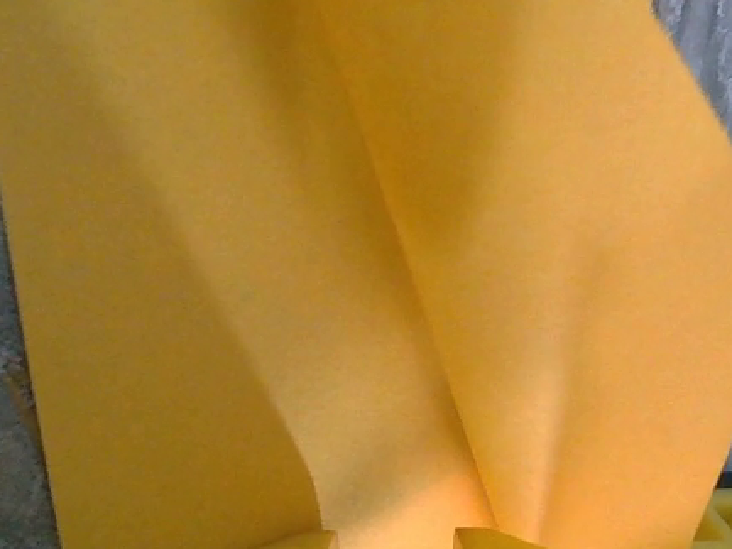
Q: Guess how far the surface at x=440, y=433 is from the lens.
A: 3.9 inches
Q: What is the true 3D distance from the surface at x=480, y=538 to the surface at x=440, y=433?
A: 0.8 inches
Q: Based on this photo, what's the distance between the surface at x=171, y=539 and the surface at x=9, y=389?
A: 1.0 inches
